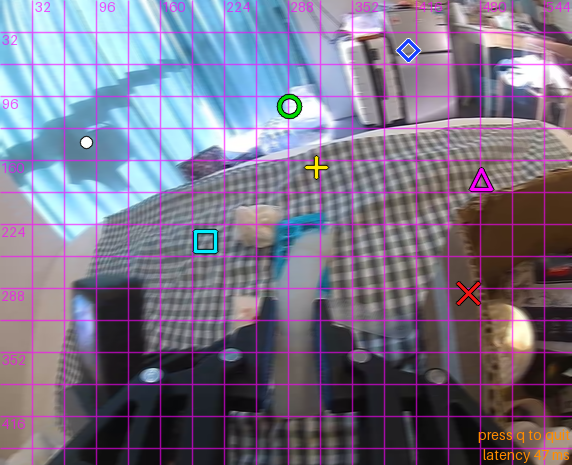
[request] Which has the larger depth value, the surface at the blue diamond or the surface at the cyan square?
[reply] The surface at the blue diamond.
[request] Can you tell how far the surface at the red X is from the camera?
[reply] 9.6 cm.
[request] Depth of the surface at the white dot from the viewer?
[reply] 84.5 cm.
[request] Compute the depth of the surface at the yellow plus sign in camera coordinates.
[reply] 39.3 cm.
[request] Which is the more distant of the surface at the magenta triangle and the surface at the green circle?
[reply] The surface at the green circle.
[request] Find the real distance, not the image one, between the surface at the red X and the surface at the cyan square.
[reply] 37.8 cm.
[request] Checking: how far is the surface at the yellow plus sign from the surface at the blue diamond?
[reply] 139.5 cm.
